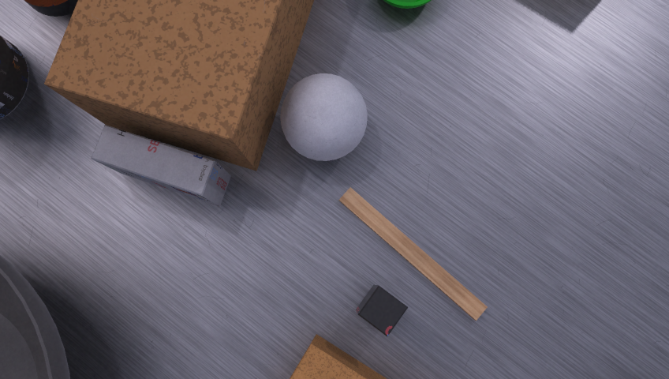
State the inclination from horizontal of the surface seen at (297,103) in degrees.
35 degrees
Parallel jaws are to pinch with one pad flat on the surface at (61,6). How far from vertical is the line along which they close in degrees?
89 degrees
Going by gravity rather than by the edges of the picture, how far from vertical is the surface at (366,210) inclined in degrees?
90 degrees
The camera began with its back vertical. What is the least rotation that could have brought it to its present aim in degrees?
81 degrees
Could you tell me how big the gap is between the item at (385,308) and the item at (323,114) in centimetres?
8 centimeters
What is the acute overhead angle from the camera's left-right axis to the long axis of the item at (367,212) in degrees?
42 degrees
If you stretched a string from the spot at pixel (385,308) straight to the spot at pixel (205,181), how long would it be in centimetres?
13 centimeters
